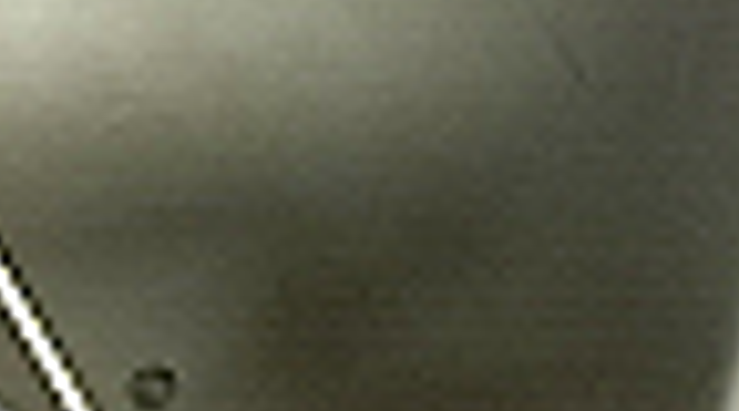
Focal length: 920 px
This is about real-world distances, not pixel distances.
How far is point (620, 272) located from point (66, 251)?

121 millimeters

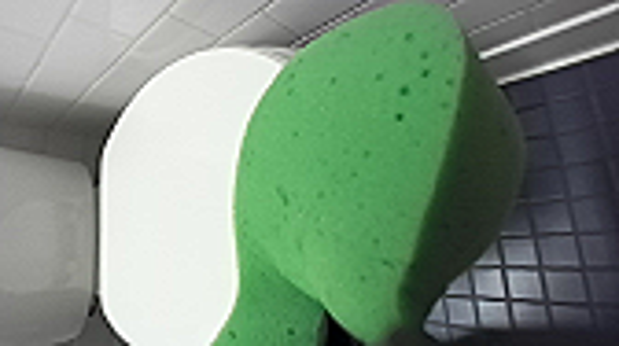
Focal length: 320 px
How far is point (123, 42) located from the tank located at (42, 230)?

352 millimeters

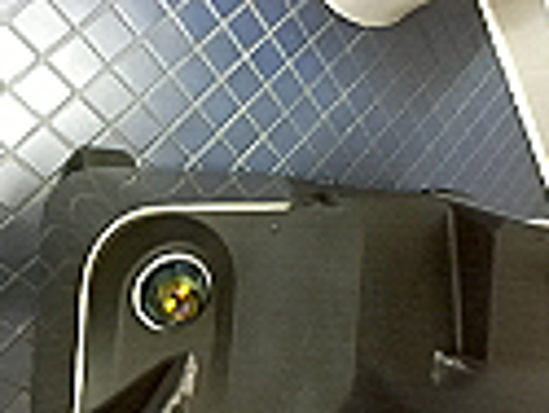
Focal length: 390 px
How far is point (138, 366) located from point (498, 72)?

893 millimeters

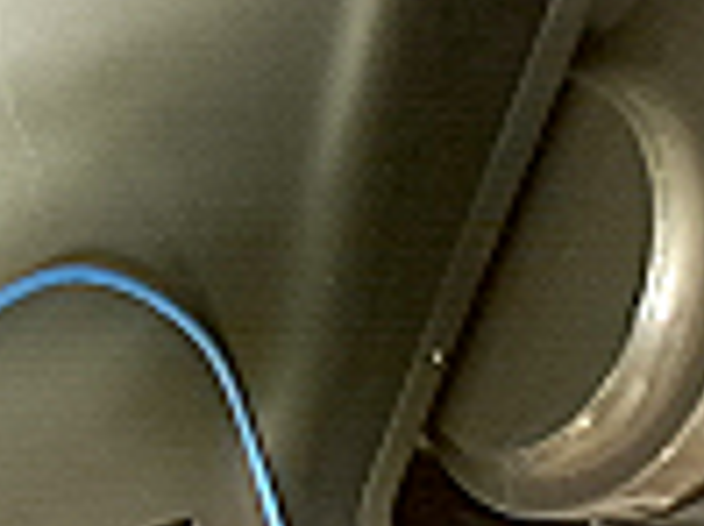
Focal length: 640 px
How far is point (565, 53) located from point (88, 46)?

115 millimeters

